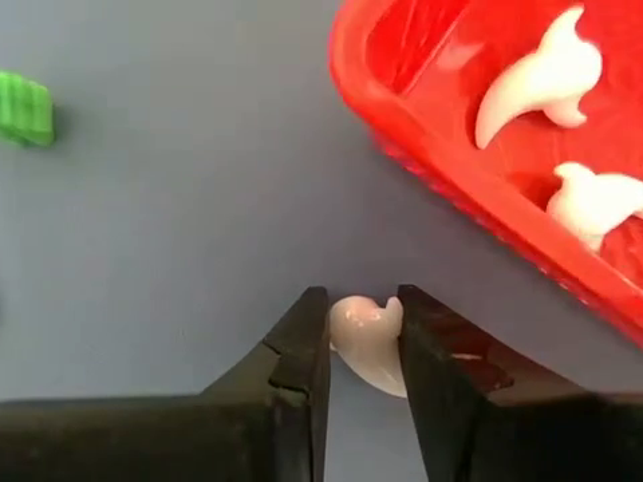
* **depth at the table at column 161, row 229:** 10.0 cm
* **the surface at column 36, row 390 camera depth:** 10.1 cm
* **the white ghost trinket at column 365, row 340 depth (from camera):** 9.9 cm
* **camera depth of the surface at column 58, row 63:** 9.5 cm
* **the surface at column 422, row 190 distance from lens:** 10.5 cm
* **range the table at column 161, row 229 to the white ghost trinket at column 365, row 340:** 5.3 cm
* **the surface at column 611, row 222 depth estimate:** 9.2 cm
